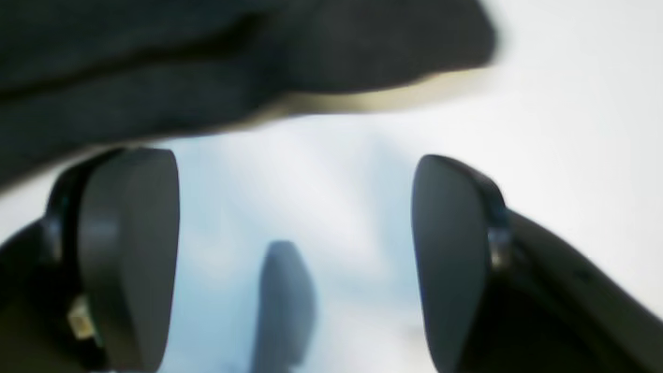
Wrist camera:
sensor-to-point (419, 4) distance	19.6 cm.
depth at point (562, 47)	19.3 cm.
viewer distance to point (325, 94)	19.7 cm.
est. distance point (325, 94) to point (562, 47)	8.5 cm.
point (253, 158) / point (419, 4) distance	8.3 cm.
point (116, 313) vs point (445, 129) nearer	Point (116, 313).
